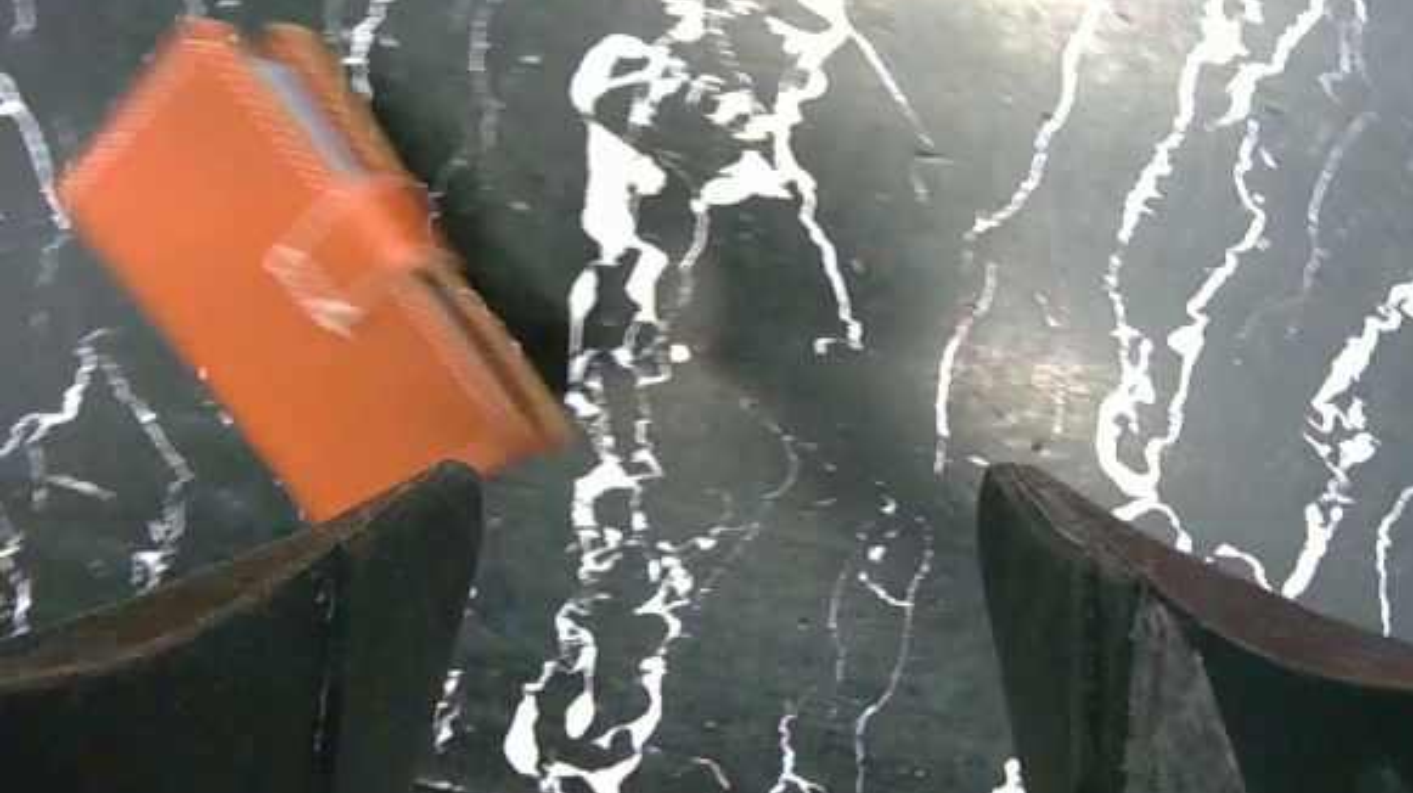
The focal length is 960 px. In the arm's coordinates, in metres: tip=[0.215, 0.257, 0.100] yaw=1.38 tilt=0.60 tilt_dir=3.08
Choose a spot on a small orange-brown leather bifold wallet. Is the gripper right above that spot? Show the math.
Small orange-brown leather bifold wallet: at (239, 193)
Going straight down, the gripper lands at: (768, 342)
Offset right in the image ≈ -0.106 m
Offset up in the image ≈ 0.039 m
Image right, in the arm's axes = (cos(yaw), sin(yaw)) = (cos(1.38), sin(1.38)) = (0.190, 0.982)
Image up, in the arm's axes = (-sin(yaw), cos(yaw)) = (-0.982, 0.190)
Move = offset right × image right + offset up × image up = -0.106 × (0.190, 0.982) + 0.039 × (-0.982, 0.190) = (-0.058, -0.097) m
New position = tip + move = (0.215, 0.257) + (-0.058, -0.097) = (0.157, 0.160) m
Length of the move = √((-0.058)² + (-0.097)²) = 0.113 m
Lined up (within 0.02 m)? 0.113 ≥ 0.02, so no
